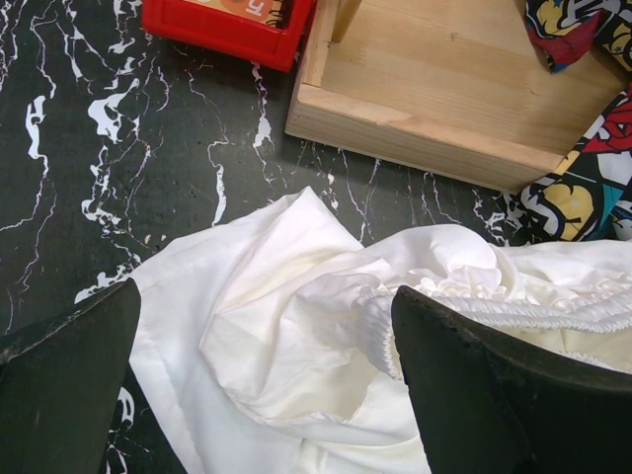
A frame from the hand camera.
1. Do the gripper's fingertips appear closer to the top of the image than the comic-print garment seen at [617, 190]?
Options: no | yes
no
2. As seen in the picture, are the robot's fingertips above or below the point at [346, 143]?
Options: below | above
below
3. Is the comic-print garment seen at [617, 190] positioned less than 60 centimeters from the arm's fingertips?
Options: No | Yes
Yes
